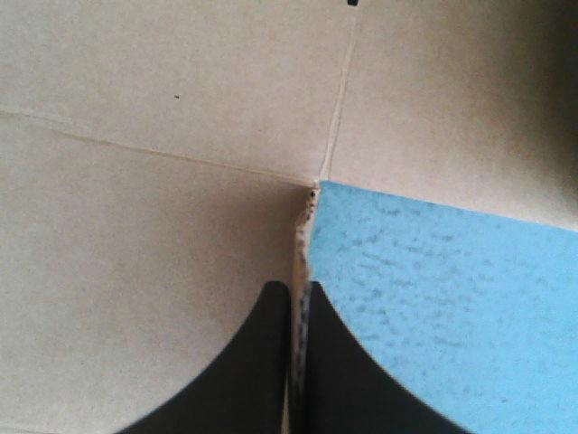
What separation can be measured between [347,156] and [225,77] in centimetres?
5.9

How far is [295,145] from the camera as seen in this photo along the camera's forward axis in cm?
18.4

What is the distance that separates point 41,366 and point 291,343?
126 mm

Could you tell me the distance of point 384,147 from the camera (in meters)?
0.191

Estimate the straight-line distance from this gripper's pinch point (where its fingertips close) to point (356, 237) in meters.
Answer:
0.076

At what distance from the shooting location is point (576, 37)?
203mm

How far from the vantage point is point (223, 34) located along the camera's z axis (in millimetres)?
175

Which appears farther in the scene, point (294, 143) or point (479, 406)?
point (479, 406)

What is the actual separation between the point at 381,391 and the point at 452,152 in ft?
0.480

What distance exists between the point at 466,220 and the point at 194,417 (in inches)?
6.62

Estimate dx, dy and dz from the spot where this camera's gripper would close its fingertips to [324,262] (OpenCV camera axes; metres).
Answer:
(0.014, -0.004, 0.068)

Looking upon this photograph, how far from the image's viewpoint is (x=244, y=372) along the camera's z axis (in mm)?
76

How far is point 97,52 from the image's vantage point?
167 mm

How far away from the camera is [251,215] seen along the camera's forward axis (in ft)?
0.605

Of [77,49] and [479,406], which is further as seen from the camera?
[479,406]

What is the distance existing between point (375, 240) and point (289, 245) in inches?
1.48

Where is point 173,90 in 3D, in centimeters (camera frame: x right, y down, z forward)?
(-4.4, -4.1, 17.3)

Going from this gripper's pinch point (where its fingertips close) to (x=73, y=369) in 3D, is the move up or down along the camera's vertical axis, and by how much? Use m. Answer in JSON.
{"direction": "down", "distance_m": 0.037}

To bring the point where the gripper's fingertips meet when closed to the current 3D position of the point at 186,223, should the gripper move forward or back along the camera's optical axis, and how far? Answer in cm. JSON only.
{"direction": "forward", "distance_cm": 5.8}

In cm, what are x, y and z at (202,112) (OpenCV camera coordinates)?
(-3.4, -3.3, 17.6)

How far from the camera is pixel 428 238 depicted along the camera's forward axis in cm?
19.8

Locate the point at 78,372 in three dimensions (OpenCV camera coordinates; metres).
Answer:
(-0.084, 0.071, 0.181)

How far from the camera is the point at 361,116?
0.187 meters

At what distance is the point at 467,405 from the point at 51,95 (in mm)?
224

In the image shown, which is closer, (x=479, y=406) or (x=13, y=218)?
(x=13, y=218)
